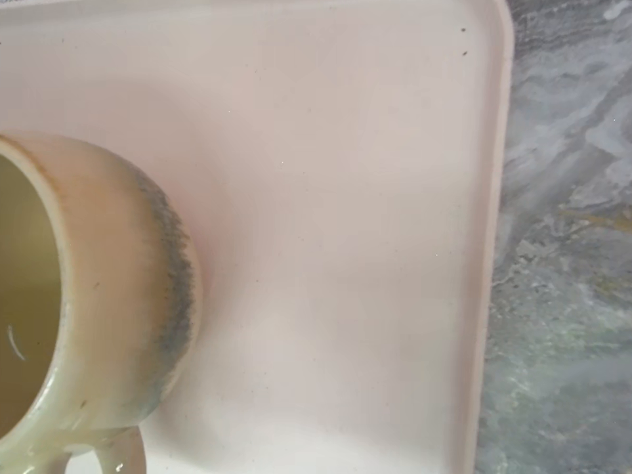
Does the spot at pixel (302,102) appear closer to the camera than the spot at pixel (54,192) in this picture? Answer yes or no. No
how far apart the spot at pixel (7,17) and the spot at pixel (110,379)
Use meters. 0.208
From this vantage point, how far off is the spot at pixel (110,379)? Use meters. 0.107
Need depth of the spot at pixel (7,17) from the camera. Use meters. 0.213
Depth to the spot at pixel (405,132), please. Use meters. 0.177
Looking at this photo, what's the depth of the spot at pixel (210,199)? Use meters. 0.187
